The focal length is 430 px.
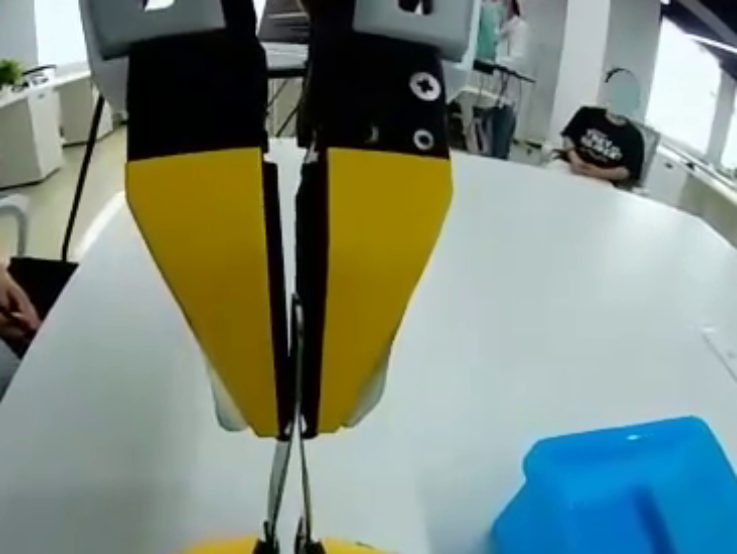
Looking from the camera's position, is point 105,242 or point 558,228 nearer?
point 105,242

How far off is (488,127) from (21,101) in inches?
122.68

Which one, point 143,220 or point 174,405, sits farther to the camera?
point 174,405

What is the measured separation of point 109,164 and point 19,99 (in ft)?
3.03

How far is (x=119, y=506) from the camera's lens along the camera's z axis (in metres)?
0.13

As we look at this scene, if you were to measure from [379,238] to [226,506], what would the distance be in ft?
0.45

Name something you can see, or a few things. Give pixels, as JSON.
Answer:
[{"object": "thin tweezers", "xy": [284, 498]}]

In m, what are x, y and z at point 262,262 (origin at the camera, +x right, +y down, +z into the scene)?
(-0.015, -0.002, 0.061)

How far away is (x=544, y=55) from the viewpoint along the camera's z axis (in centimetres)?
377.6

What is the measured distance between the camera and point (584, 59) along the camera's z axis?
3.36 meters

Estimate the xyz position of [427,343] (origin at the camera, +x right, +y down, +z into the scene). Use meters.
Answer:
(0.036, 0.039, 0.253)

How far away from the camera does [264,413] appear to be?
6.5 cm

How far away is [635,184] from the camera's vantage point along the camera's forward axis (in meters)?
1.77

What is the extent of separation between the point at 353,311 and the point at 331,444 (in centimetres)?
13.5

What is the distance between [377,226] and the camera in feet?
0.21

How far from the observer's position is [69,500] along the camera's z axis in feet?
0.41

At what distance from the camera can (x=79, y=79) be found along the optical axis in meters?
2.85

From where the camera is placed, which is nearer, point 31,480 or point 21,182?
point 31,480
